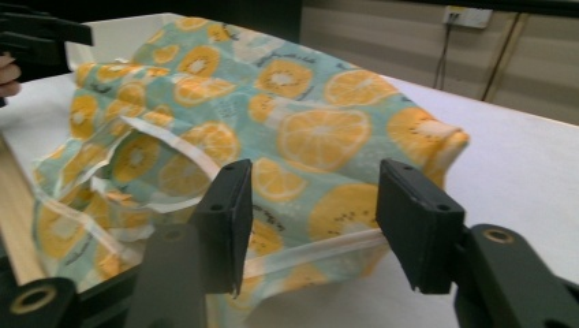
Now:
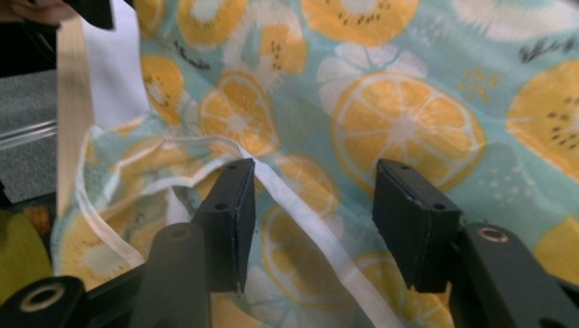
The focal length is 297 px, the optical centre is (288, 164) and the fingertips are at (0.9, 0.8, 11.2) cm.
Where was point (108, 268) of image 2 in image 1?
[69, 231]
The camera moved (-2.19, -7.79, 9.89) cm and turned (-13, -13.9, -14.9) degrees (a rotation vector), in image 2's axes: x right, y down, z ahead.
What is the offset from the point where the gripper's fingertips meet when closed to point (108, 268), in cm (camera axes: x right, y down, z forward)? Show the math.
Match in image 1: (69, 231)
Lens distortion: small
Corrected for the turn = (69, 231) rotated by (13, 13.9, 14.9) degrees = (165, 117)
Parallax in y = 117 - 268 = -151 px
Pixels from centre = 117 - 164 = -47 px
Depth = (focal length × move down - pixels from centre × move ahead) / parallax = (297 × (-7.79) - (-47) × 9.89) / (-151) = (-2313.63 - (-464.83)) / (-151) = -1848.8 / (-151) = 12.2 cm
Right of the camera = (x - centre x) × depth / focal length = (108 - 288) × 12.2 / 297 = -7.4 cm
Down from the camera = (y - centre y) × depth / focal length = (268 - 164) × 12.2 / 297 = 4.3 cm
Offset = (right, down, depth) - fingertips = (-7.4, 4.3, 12.2) - (0.9, 0.8, 11.2) = (-8.3, 3.5, 1.0) cm
Between the fingers? no
